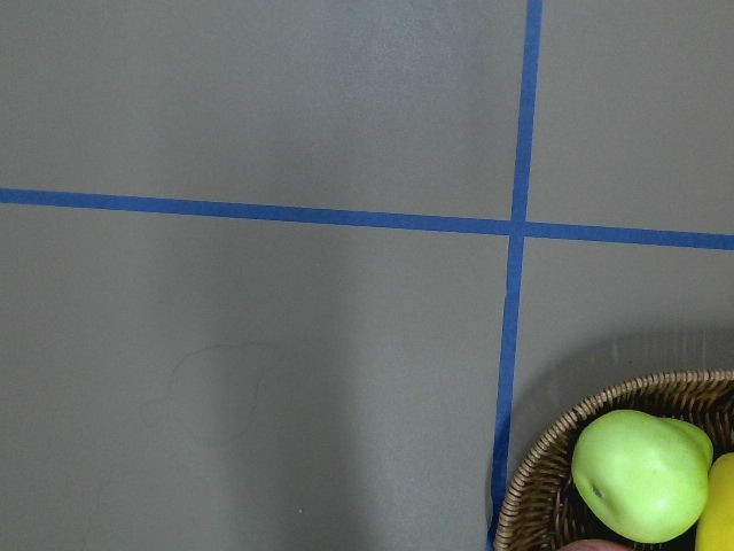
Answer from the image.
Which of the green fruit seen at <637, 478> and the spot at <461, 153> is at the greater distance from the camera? The spot at <461, 153> is more distant.
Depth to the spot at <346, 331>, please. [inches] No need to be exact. Depth: 14 in.
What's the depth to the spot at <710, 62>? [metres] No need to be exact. Maybe 0.35 m.
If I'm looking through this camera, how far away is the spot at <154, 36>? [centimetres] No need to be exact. Around 36 cm.
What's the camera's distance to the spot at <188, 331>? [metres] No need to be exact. About 0.36 m from the camera.
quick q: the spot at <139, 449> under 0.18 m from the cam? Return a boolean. False
